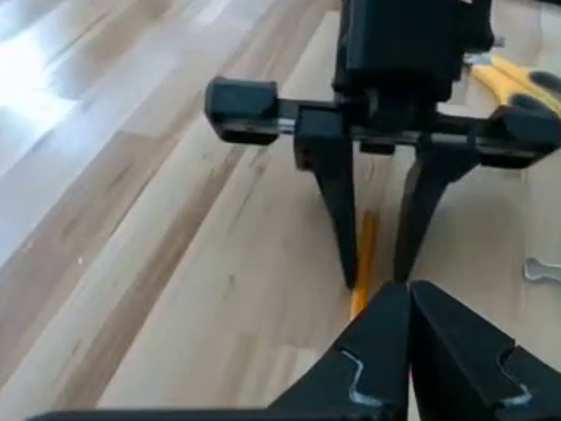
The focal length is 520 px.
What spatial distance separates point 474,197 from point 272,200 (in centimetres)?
12.5

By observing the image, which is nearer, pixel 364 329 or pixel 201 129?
pixel 364 329

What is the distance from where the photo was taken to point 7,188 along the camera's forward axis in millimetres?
343

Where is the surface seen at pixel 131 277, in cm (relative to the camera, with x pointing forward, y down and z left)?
(29.0, 3.6, 7.7)

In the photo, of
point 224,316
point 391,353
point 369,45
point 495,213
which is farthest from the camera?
point 495,213

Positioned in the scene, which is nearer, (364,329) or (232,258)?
(364,329)

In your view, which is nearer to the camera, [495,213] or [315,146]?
[315,146]

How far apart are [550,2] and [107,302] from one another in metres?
0.457

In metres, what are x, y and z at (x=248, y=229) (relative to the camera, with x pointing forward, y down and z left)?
(0.305, 0.011, 0.017)

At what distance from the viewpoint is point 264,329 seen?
0.858 ft

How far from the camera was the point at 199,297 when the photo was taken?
0.278 metres

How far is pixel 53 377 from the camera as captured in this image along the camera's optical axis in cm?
25.6

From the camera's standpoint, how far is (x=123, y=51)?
0.437 meters

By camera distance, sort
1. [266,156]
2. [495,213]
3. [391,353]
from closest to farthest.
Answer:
1. [391,353]
2. [495,213]
3. [266,156]

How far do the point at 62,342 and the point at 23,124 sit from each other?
180 millimetres

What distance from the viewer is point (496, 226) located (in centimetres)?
29.1

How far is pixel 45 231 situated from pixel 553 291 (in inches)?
11.26

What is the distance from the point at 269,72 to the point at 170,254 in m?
0.178

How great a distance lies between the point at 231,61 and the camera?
0.419m

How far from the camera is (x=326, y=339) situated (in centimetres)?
25.5

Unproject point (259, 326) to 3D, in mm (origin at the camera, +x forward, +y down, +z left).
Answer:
(263, 58, 9)

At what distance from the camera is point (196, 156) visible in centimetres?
35.0

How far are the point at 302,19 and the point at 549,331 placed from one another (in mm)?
333
